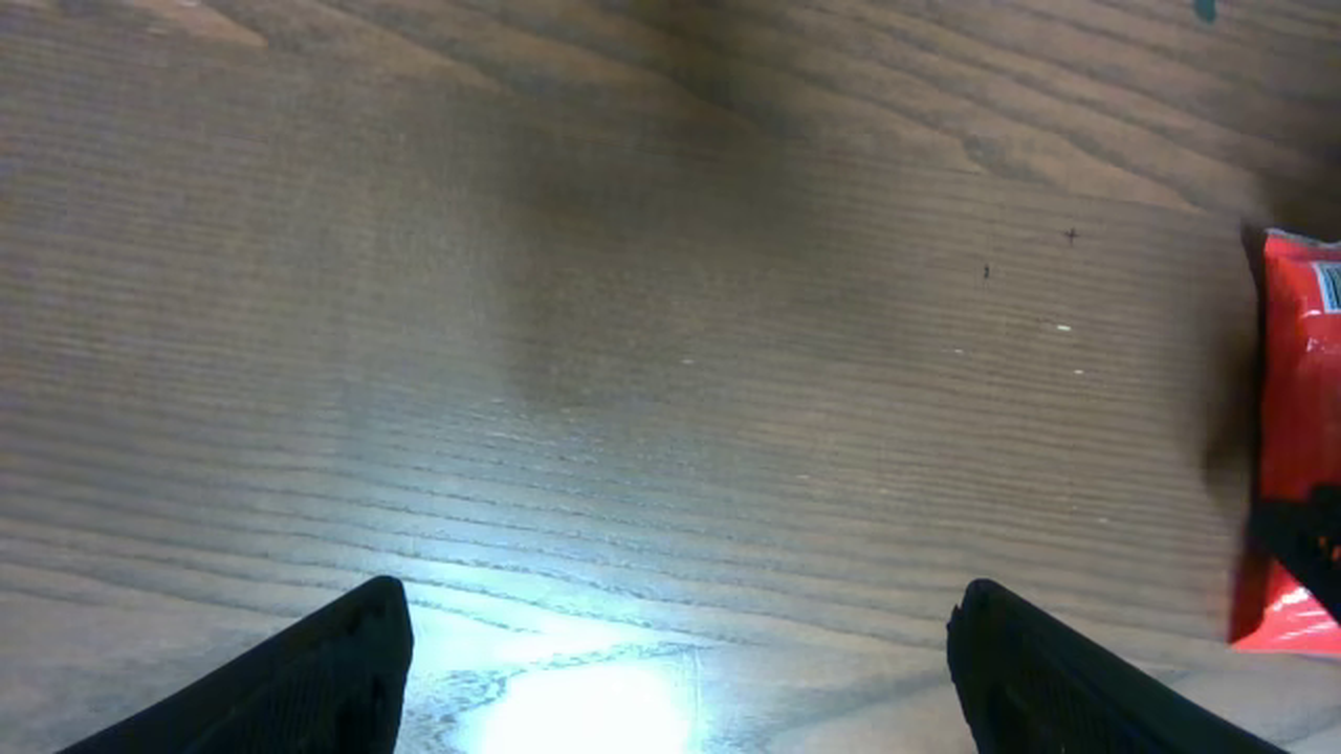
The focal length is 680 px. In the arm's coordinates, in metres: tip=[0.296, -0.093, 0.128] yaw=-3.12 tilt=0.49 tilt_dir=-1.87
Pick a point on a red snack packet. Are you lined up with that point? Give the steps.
Red snack packet: at (1302, 292)
Going straight down, the gripper lands at: (604, 480)
Offset right in the picture ~ 0.268 m
Offset up in the picture ~ 0.071 m
Picture right, in the arm's axes = (cos(yaw), sin(yaw)) = (cos(-3.12), sin(-3.12)) = (-1.000, -0.022)
Picture up, in the arm's axes = (-sin(yaw), cos(yaw)) = (0.022, -1.000)
Move = offset right * picture right + offset up * picture up = 0.268 * (-1.000, -0.022) + 0.071 * (0.022, -1.000) = (-0.266, -0.077) m
Goal = tip + move = (0.296, -0.093) + (-0.266, -0.077) = (0.030, -0.170) m
Length of the move = sqrt((-0.266)**2 + (-0.077)**2) = 0.277 m
Lined up (within 0.02 m)? 0.277 >= 0.02, so no
